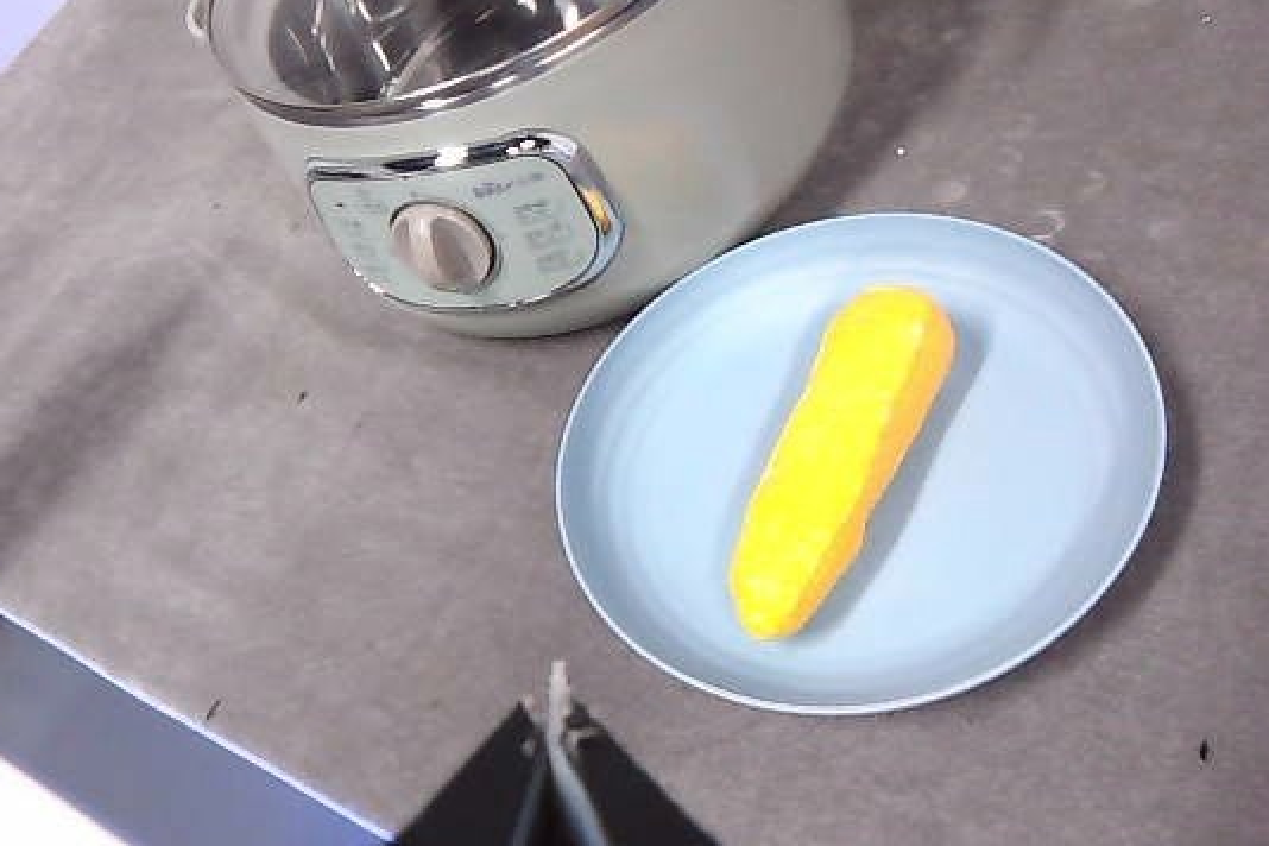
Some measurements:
Question: Please estimate the real-world length of the yellow corn @ (889, 345), taking its longest visible dimension.
Answer: approximately 12.9 centimetres

Question: Estimate the plate @ (1011, 516)'s real width, not how big it looks in the image.
Answer: approximately 20.0 centimetres

Question: Looking at the picture, what's the actual width of the yellow corn @ (889, 345)?
Answer: approximately 3.8 centimetres

Question: Is the knob @ (440, 238) small enough across to fit a 2 centimetres opening?
Answer: no

